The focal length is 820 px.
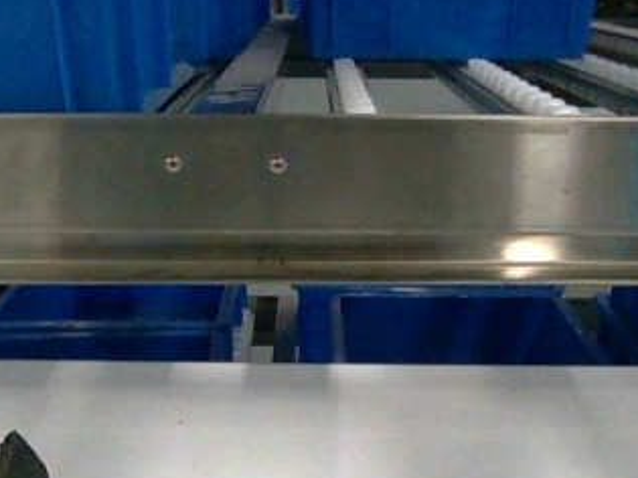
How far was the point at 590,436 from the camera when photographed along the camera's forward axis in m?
0.49

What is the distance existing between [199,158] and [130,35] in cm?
8.1

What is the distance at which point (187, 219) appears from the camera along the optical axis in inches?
18.19

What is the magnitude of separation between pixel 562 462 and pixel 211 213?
24.8 centimetres

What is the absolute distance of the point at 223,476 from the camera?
0.46 meters

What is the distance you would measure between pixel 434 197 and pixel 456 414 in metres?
0.14

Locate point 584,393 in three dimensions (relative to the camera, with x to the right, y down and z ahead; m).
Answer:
(0.172, 0.101, 0.526)

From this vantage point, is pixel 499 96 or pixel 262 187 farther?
pixel 499 96

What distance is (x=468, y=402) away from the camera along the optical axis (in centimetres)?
51.8

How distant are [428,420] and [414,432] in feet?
0.05

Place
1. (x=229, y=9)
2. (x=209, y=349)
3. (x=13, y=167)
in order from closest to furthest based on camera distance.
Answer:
(x=13, y=167)
(x=229, y=9)
(x=209, y=349)

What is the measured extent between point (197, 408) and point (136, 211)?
0.14 metres

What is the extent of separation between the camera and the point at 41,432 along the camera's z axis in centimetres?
48.8

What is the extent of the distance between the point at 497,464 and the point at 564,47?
63.1 centimetres

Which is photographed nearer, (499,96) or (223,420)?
(223,420)

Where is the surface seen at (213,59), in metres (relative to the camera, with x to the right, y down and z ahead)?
(-0.106, -0.180, 0.842)

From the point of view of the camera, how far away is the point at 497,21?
943 millimetres

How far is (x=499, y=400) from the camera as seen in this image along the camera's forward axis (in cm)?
52.0

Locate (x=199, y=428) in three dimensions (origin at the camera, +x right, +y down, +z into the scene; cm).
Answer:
(-7.3, 11.6, 49.2)

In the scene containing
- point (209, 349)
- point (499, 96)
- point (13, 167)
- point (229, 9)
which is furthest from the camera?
point (209, 349)

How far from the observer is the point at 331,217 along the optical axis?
466mm

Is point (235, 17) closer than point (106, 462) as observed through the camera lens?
No

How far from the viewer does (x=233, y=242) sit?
467 millimetres
